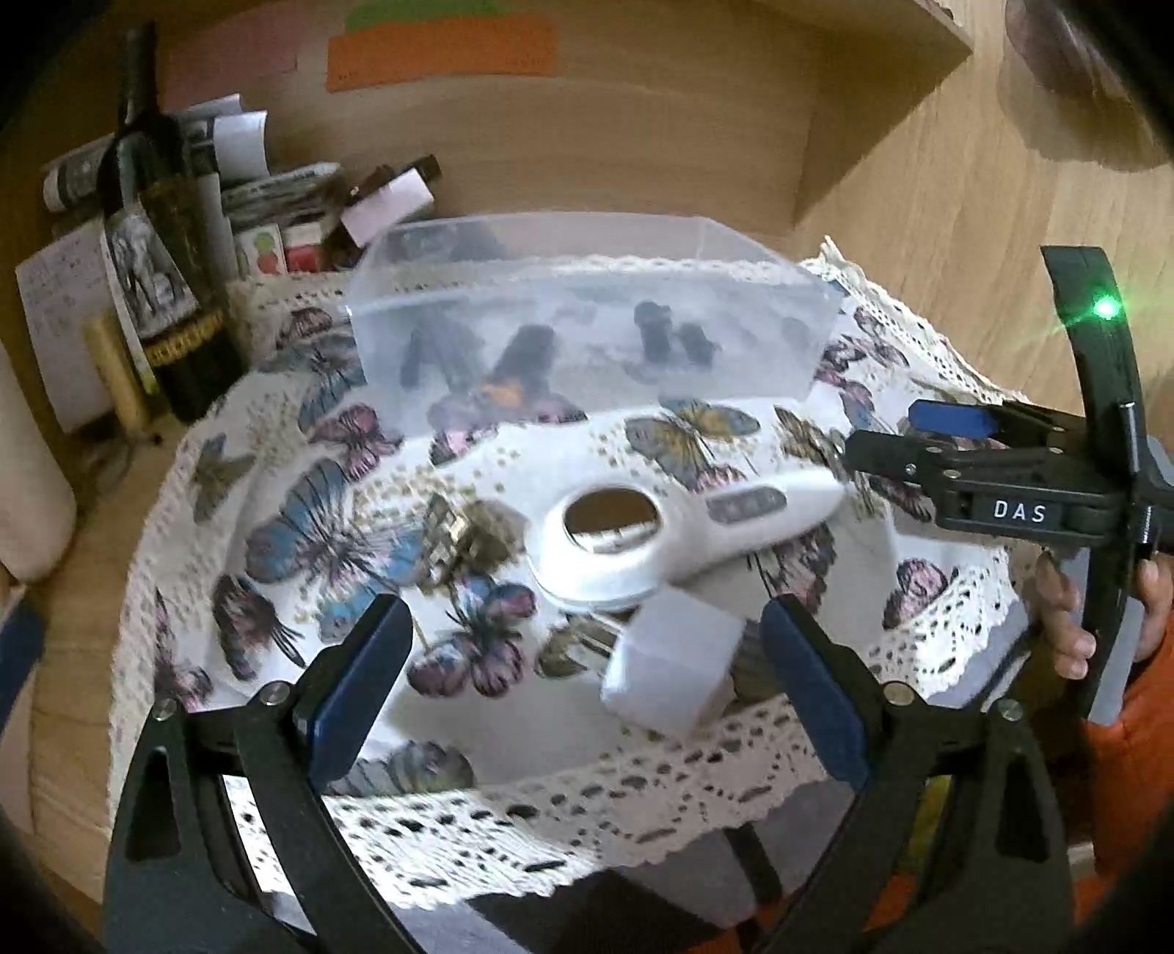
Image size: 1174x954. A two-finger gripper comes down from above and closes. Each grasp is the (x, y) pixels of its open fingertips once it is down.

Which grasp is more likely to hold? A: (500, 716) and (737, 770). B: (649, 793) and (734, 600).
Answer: B

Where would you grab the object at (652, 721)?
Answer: [[503, 556], [743, 668]]

